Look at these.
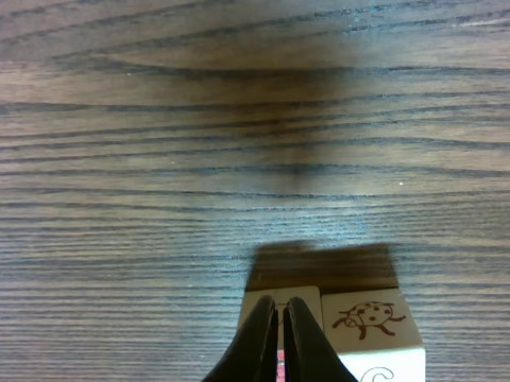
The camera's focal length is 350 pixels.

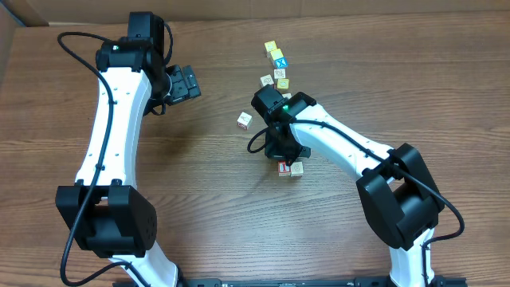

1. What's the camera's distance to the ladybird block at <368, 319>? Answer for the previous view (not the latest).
about 11.5 cm
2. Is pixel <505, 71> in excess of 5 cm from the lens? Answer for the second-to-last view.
yes
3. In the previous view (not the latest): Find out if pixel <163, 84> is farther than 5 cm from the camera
yes
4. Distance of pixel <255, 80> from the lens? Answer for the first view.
about 10.6 cm
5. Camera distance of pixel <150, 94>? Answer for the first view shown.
about 11.2 cm
